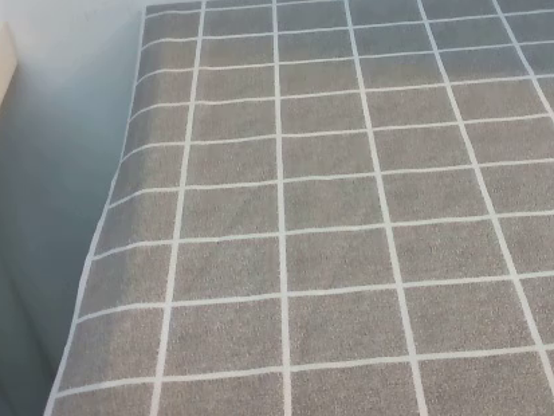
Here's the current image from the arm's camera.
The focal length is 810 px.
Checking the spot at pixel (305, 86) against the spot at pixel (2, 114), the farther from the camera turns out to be the spot at pixel (2, 114).
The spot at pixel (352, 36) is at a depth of 551 mm.
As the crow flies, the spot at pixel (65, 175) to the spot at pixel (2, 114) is 73 mm.
